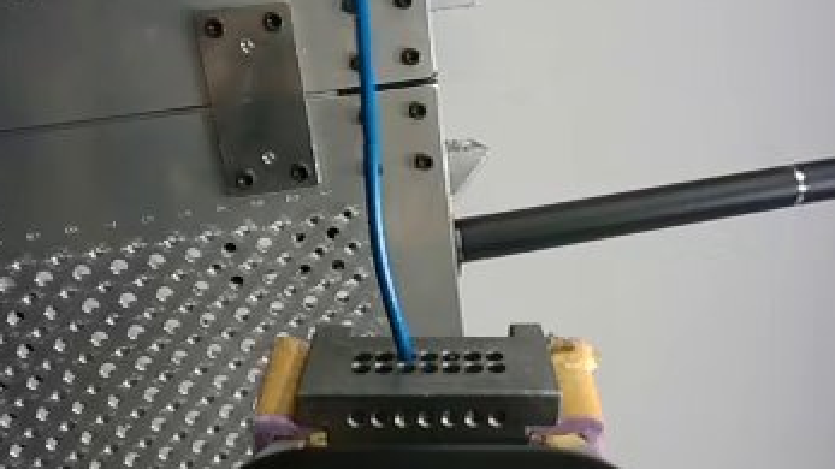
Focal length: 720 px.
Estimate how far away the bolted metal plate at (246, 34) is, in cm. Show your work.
Actual size ~ 9.7 cm
Edges: (241, 8), (271, 190)
Apparent size = sqrt((271 - 241)**2 + (190 - 8)**2) = 184 px
Depth = focal length * actual size / apparent size = 720 * 9.7 / 184 = 38.0 cm
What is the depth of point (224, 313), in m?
0.43
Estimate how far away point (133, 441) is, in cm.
43.6
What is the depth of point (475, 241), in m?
0.47
